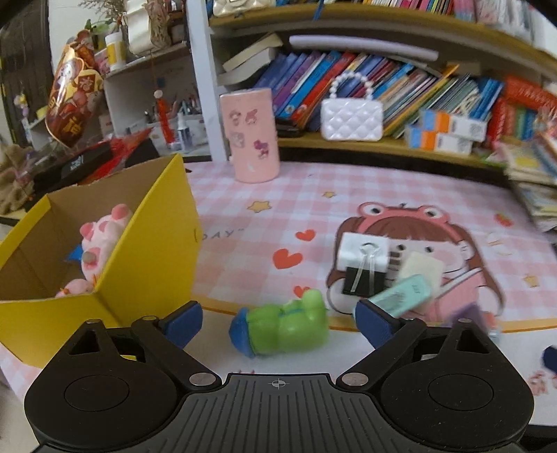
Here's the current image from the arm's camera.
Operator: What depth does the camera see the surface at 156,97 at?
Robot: 48.3cm
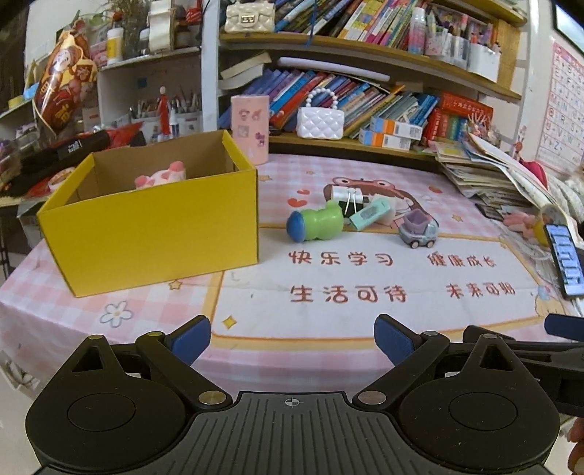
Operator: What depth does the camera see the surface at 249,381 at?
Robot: 21.5cm
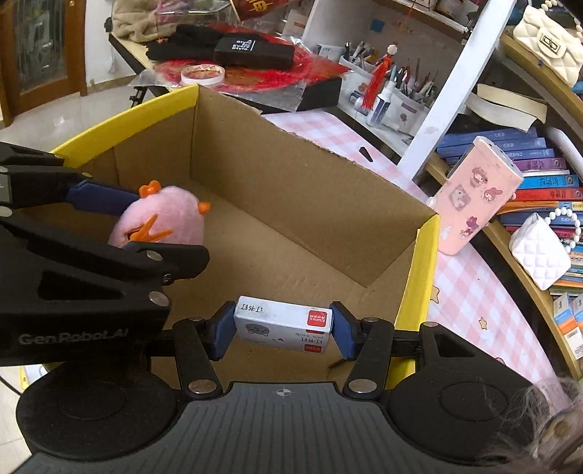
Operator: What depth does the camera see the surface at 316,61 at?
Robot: 48.8cm
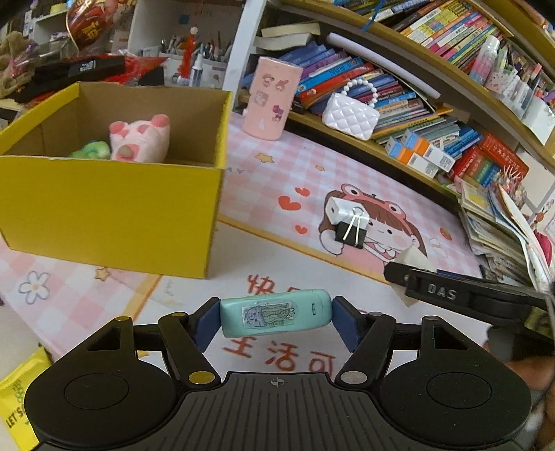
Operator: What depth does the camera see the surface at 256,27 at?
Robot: 43.1cm
